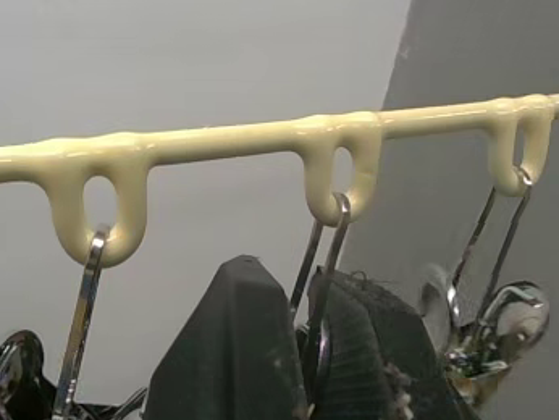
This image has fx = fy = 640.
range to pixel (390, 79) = 0.965 metres.
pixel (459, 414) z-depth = 0.068 metres.
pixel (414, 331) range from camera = 0.078 metres.
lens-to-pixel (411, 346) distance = 0.075 metres.
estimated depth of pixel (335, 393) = 0.076 metres.
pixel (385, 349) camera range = 0.075 metres.
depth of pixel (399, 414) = 0.067 metres.
